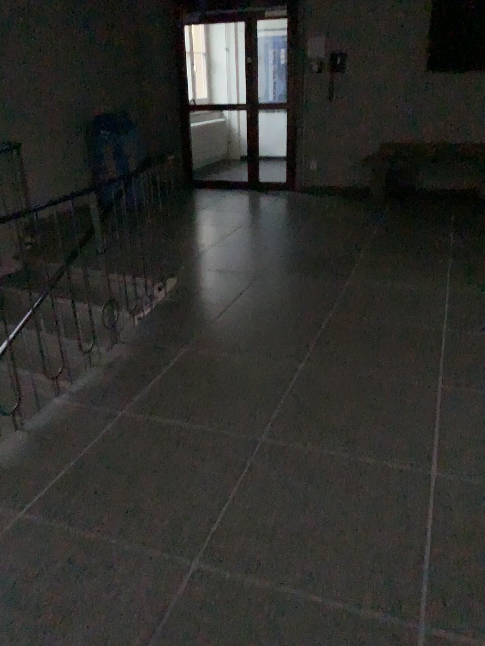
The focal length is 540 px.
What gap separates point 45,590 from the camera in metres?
1.63

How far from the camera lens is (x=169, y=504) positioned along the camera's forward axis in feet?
6.37

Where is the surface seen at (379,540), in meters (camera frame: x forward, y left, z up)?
(1.76, -0.45, -0.74)

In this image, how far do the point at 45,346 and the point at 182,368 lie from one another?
137 cm

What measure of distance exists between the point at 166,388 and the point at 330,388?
0.81 meters

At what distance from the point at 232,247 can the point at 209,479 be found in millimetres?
3085

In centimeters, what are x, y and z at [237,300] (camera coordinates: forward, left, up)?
(371, 3, 11)

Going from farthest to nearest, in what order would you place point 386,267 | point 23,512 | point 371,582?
point 386,267
point 23,512
point 371,582

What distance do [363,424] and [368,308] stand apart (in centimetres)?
133

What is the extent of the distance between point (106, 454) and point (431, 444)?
1.34 meters

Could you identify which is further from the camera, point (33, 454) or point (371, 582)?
point (33, 454)

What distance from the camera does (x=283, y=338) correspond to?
124 inches

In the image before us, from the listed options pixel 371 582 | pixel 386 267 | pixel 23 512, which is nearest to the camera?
pixel 371 582

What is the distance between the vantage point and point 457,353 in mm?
2936

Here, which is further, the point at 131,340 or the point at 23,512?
the point at 131,340

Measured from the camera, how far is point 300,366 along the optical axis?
2.85 metres

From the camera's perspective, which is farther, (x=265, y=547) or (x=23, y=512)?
(x=23, y=512)

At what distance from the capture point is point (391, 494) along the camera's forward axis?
195 cm

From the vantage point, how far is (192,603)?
5.16ft

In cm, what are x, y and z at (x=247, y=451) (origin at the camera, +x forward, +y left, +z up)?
(220, -3, -56)

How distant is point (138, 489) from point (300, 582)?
71 cm

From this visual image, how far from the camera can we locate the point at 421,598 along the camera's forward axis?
1.55 metres

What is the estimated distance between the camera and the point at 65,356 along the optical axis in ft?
11.9
